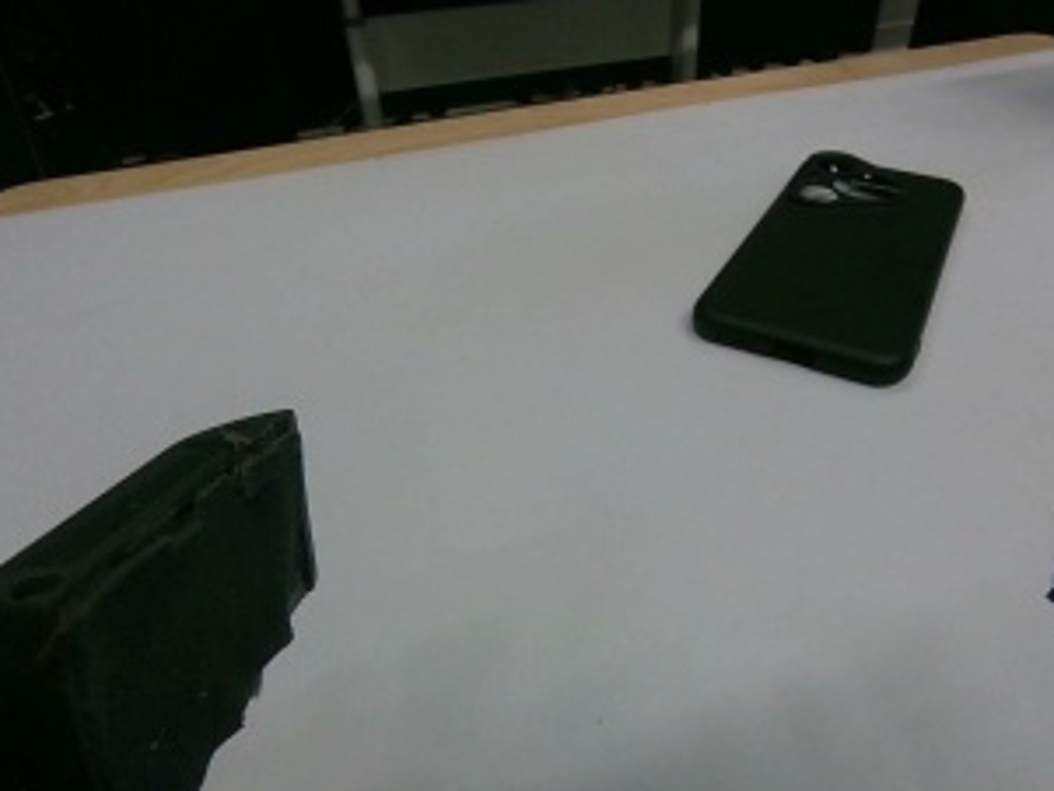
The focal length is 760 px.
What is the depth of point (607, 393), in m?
0.25
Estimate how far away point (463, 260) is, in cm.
31.5
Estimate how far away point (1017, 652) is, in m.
0.18
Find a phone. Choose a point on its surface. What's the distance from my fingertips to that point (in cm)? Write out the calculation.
Where the fingertips would meet: pixel (677, 468), depth ≈ 11.4 cm
Phone: pixel (817, 302), depth ≈ 27.3 cm
Ahead = object depth - fingertip depth = 27.3 - 11.4 = 15.9 cm
Right of the fingertips ≈ 6.4 cm
Down from the fingertips ≈ -4.9 cm
Straight-line distance = √(ahead² + right² + down²) = √(15.9² + 6.4² + (-4.9)²) = 17.8 cm
